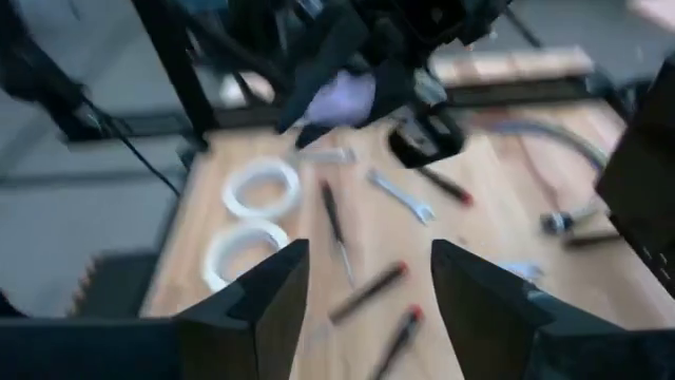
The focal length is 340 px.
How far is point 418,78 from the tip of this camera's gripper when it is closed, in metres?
0.155

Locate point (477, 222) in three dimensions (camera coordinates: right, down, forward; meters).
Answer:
(0.186, 0.041, 0.458)

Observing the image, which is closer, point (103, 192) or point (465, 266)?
point (465, 266)

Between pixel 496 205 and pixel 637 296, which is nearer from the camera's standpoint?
pixel 637 296

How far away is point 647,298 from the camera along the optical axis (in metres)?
0.372

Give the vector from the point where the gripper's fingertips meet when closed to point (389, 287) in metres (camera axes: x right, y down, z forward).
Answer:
(0.050, 0.096, 0.299)

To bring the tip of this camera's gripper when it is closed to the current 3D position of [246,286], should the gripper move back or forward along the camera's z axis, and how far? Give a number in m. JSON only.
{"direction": "back", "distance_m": 0.039}

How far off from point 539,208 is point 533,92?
26.3 cm

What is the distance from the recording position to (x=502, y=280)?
0.074m

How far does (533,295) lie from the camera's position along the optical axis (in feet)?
0.222

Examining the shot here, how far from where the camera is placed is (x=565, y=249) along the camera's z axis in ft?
1.373

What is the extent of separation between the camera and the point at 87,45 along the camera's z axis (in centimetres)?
317.6

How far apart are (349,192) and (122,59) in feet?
10.748

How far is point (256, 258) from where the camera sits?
0.453m

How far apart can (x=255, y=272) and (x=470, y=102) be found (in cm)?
61.3

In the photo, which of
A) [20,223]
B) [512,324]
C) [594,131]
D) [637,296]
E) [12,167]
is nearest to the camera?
[512,324]

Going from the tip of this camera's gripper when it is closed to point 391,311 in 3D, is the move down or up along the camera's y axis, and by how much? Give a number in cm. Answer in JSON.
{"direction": "down", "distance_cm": 11.9}

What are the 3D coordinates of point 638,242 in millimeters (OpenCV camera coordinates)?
(258, 44, 291)

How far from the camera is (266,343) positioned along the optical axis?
0.062 meters

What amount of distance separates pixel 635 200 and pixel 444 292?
11.17 inches

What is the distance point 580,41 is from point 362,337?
9.793 ft

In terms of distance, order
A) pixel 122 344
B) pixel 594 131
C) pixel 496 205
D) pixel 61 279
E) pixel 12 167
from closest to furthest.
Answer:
pixel 122 344, pixel 496 205, pixel 594 131, pixel 61 279, pixel 12 167

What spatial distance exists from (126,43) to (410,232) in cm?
365.6

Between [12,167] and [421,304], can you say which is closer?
[421,304]

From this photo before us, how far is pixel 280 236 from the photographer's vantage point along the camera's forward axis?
1.475 ft

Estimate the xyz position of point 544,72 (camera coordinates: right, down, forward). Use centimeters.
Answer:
(39.9, -23.2, 65.5)

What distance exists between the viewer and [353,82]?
0.209 metres
